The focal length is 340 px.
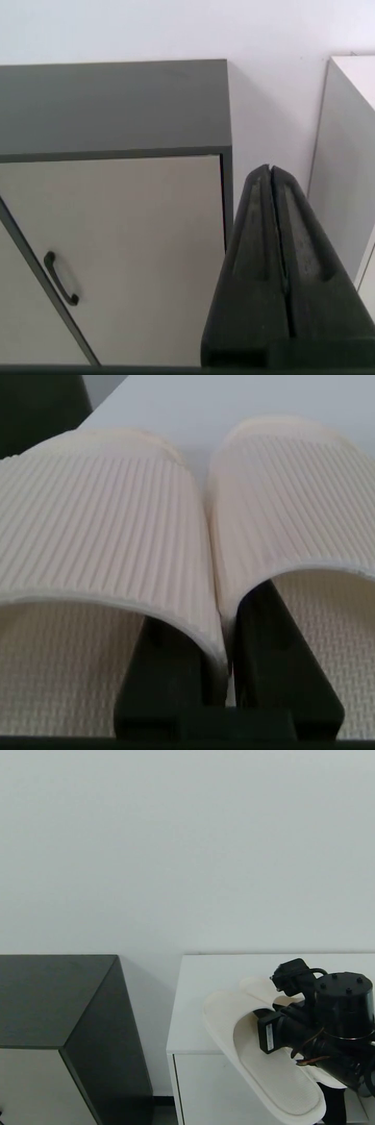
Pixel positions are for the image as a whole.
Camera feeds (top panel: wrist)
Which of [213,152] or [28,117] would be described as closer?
[213,152]

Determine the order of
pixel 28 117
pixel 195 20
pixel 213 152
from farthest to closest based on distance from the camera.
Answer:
pixel 195 20 → pixel 28 117 → pixel 213 152

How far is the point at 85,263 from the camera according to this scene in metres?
0.46

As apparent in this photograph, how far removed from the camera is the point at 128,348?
2.008ft

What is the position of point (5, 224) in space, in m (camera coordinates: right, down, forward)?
(-0.199, 0.042, 0.420)

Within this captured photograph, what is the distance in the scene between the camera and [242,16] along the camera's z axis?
1.688ft

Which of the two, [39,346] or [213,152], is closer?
[213,152]

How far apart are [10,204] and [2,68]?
0.28 metres

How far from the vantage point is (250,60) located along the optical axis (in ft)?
1.82

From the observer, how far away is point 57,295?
50.8cm

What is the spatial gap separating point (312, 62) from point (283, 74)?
0.05 metres

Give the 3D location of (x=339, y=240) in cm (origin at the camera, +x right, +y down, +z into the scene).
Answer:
(24.1, 8.3, 51.6)

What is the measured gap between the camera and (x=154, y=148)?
0.34 meters

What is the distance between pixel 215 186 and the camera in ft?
1.17

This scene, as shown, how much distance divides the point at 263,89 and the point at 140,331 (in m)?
0.45

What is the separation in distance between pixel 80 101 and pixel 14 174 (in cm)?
12.9

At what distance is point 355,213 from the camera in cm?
44.6
